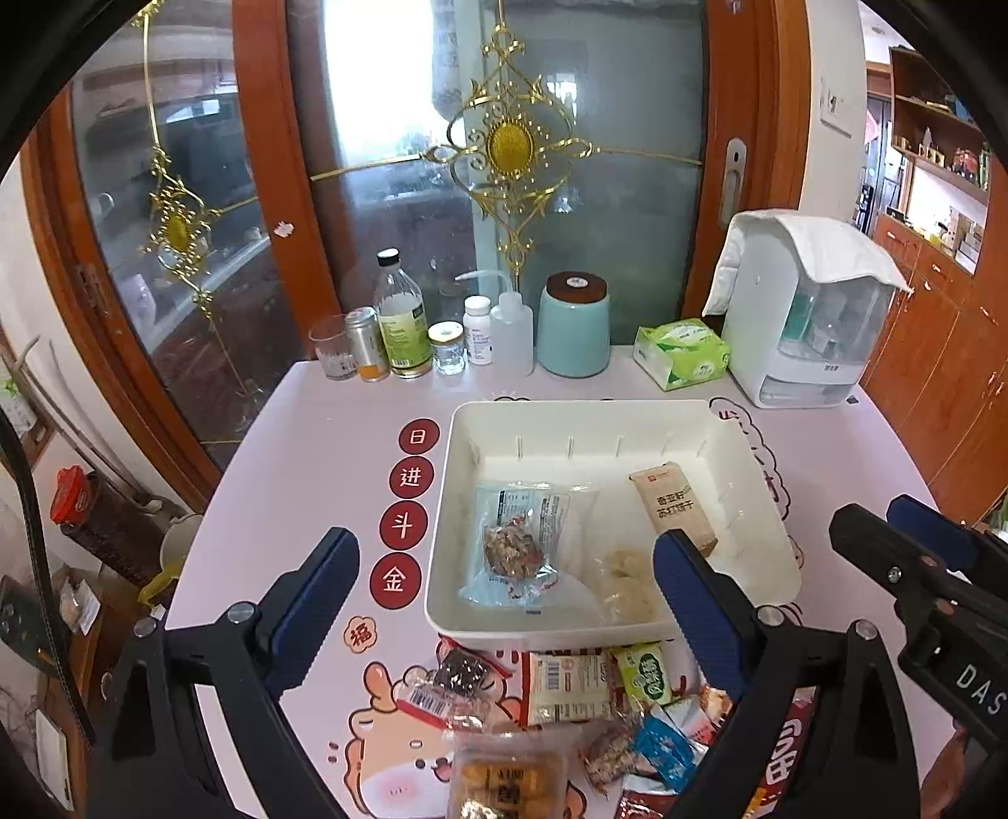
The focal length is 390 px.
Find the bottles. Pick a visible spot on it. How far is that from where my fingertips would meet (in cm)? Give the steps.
Where the fingertips would meet: at (500, 527), depth ~ 13.1 cm
Bottles: at (403, 328), depth ~ 53.4 cm
Ahead = object depth - fingertip depth = 53.4 - 13.1 = 40.3 cm
Right of the fingertips ~ -14.1 cm
Down from the fingertips ~ -17.6 cm
Straight-line distance = sqrt(ahead**2 + right**2 + down**2) = sqrt(40.3**2 + (-14.1)**2 + (-17.6)**2) = 46.2 cm
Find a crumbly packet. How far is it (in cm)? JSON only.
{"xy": [623, 586], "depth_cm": 31.0}
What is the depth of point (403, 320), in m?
0.527
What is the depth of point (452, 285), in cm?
60.2
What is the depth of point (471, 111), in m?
0.400
